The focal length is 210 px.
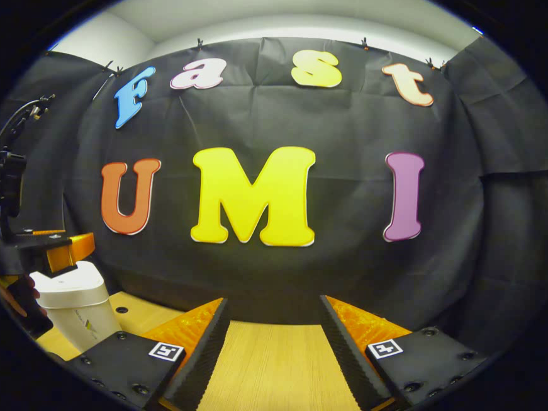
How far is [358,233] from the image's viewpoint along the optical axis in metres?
0.54

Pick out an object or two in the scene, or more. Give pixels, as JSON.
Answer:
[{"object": "garbage bin", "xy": [78, 308]}]

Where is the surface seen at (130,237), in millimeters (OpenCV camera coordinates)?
(-508, 125, 573)

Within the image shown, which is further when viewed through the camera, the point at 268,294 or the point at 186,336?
the point at 268,294

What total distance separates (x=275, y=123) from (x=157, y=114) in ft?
1.46

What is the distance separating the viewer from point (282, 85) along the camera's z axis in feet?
1.93

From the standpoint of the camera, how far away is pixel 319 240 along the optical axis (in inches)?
21.60

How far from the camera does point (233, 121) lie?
22.73 inches

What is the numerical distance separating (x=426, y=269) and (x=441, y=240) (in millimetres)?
127

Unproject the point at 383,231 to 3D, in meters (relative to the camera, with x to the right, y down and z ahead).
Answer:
(0.330, 0.086, 0.538)

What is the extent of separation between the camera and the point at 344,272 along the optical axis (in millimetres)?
554

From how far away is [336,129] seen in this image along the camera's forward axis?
567 mm

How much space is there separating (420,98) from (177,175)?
99.1cm

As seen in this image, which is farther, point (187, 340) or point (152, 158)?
point (152, 158)

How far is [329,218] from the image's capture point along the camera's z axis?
54.8 cm

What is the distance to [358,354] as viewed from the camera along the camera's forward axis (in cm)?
6.2

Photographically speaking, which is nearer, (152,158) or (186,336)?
(186,336)

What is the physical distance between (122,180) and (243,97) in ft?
1.78
